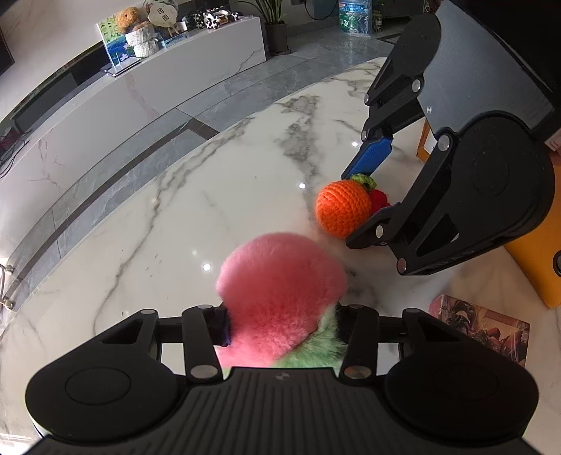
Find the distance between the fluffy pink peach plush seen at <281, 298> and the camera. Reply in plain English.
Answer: Close to 4.1 inches.
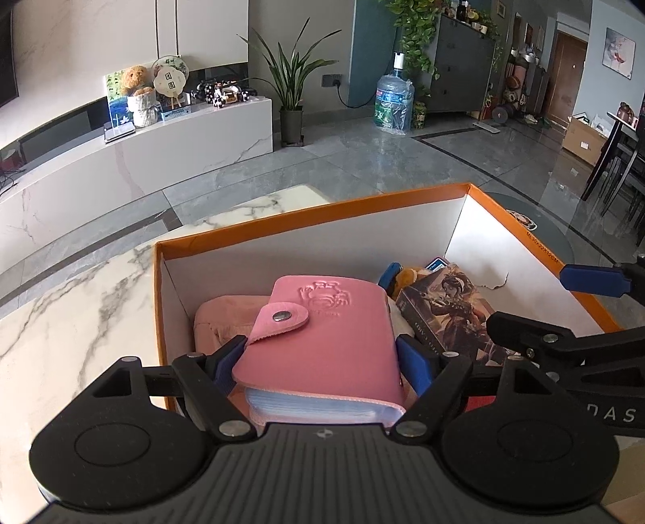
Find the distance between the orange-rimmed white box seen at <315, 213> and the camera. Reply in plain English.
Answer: Close to 8.6 inches.
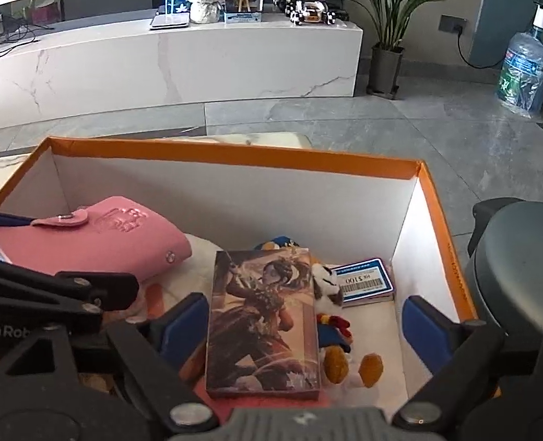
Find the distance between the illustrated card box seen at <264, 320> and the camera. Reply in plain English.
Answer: Close to 8.1 inches.
